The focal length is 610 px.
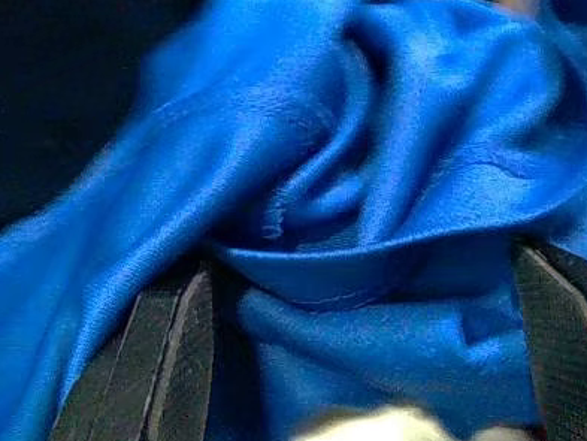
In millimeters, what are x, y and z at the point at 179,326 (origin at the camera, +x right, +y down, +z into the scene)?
(-16, 14, 83)

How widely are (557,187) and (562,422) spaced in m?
0.041

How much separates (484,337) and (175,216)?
0.061m

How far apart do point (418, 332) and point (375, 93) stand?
48 mm

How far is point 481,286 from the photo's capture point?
112mm

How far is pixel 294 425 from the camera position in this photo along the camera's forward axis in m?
0.133

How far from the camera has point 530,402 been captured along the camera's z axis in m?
0.110

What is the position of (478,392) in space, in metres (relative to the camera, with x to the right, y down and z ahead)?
(0.034, 0.032, 0.111)

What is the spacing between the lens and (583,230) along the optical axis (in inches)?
4.77

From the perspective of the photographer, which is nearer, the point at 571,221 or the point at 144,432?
the point at 144,432

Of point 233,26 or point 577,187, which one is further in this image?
point 233,26

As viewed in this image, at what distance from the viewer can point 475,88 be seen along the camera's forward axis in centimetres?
12.2

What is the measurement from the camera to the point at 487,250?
10.6 centimetres

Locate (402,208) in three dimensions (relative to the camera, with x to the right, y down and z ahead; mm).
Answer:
(19, -2, 106)

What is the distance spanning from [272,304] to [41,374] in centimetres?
4.4

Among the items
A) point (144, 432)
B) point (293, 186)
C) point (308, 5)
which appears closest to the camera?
point (144, 432)

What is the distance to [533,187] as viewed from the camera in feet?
0.357

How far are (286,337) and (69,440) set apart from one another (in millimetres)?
47

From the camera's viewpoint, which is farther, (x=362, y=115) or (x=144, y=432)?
(x=362, y=115)

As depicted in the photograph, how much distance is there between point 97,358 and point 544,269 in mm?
68

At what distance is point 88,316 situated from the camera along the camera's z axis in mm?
91

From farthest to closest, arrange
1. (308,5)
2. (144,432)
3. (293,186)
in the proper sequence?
(308,5)
(293,186)
(144,432)

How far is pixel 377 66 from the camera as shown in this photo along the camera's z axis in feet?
0.407
